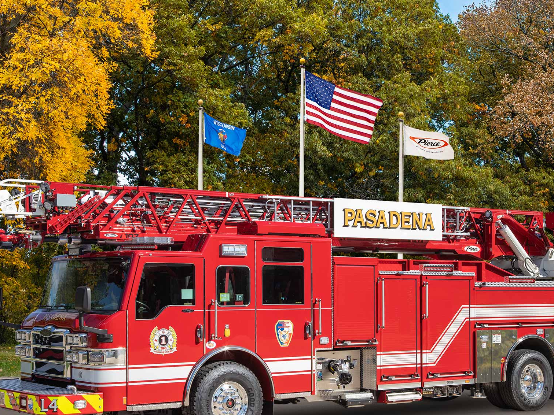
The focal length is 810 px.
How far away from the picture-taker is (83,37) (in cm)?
2204

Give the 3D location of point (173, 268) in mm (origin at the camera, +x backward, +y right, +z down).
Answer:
(-10176, -1300, 768)

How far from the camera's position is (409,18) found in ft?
114

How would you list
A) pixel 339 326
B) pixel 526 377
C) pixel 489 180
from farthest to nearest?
pixel 489 180, pixel 526 377, pixel 339 326

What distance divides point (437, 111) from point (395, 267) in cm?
2345

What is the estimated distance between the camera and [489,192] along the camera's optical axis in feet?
104

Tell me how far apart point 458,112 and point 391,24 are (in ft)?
17.8

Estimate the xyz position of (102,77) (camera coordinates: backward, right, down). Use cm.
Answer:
(-2226, -476, -355)

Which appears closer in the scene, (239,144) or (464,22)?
(239,144)

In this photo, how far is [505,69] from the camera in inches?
1615

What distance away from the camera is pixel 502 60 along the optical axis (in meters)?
40.9

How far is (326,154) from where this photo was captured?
2794cm

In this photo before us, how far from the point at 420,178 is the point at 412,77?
5399 millimetres

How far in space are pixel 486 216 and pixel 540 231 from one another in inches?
60.1

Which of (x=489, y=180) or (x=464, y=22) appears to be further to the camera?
(x=464, y=22)

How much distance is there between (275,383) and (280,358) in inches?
13.1

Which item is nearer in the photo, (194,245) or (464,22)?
(194,245)

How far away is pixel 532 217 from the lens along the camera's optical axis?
14.9 m

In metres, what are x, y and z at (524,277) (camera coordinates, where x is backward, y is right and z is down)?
(-14.04, 4.33, 1.22)

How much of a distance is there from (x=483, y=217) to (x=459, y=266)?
1643mm

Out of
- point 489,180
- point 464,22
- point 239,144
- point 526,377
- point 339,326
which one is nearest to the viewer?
point 339,326

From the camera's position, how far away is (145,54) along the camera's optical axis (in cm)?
2410

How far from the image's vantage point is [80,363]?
9708mm
